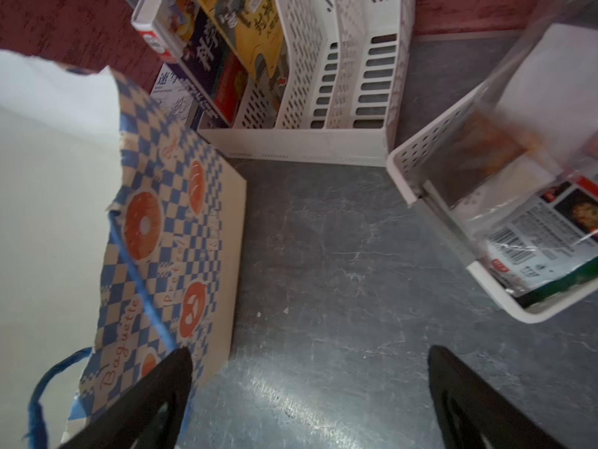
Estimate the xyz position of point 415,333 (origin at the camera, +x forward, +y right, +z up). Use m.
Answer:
(0.317, 0.148, -0.129)

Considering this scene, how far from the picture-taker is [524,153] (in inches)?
8.98

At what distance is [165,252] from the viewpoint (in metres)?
0.251

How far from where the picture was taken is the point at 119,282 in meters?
0.201

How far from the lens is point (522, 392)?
10.45 inches

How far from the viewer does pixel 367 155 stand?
37.4 centimetres

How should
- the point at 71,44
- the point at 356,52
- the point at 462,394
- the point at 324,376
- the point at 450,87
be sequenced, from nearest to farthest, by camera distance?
the point at 462,394 < the point at 324,376 < the point at 450,87 < the point at 356,52 < the point at 71,44

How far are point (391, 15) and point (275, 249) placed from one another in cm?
41.7

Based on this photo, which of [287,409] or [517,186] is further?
[287,409]

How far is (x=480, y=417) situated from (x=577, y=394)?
31.8 centimetres

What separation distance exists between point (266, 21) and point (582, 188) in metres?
0.420

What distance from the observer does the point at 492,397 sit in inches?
2.77

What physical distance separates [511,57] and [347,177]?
23.1 centimetres

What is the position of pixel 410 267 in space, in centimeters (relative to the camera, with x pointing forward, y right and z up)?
(33.9, 15.2, -5.4)

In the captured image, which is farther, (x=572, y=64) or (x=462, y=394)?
(x=572, y=64)

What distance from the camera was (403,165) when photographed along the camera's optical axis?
33.2cm

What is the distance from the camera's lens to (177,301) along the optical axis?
27.3 cm

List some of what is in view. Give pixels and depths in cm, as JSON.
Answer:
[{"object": "white perforated basket", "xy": [437, 128], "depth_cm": 30.5}]
